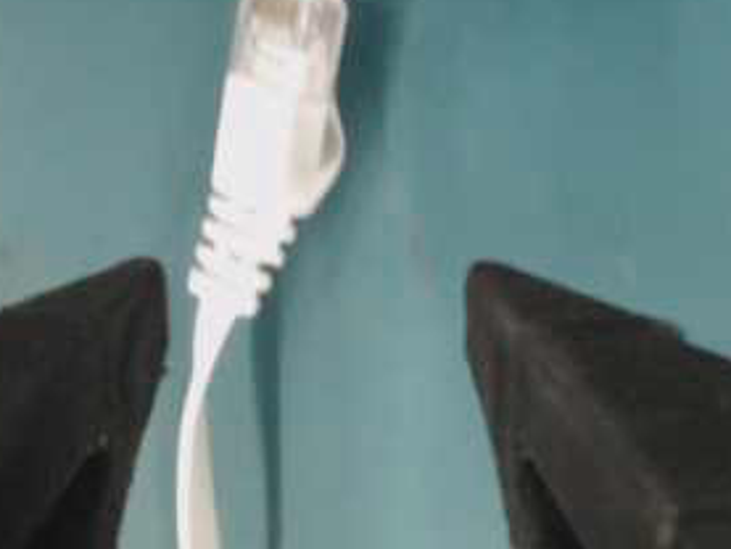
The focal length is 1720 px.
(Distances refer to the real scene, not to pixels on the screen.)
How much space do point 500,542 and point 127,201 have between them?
6.0 centimetres

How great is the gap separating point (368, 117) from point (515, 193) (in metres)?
0.019

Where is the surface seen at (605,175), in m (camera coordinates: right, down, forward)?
(0.027, -0.011, 0.196)

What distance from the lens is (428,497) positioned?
207 mm

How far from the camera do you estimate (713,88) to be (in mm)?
193

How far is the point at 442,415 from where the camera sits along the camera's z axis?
0.205 m

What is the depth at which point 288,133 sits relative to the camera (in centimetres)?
18.5

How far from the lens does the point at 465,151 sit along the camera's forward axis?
19.8 cm

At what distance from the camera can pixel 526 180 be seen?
0.198 metres

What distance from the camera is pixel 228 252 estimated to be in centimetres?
19.2

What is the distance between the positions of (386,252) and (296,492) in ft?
0.105

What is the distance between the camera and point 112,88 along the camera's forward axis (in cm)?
20.1

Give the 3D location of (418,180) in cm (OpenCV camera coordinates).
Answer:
(0.6, -1.1, 19.9)

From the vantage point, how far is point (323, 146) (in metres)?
0.189

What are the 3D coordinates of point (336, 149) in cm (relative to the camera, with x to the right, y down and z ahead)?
(-0.3, -1.4, 19.1)

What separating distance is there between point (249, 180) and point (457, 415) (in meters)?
0.039
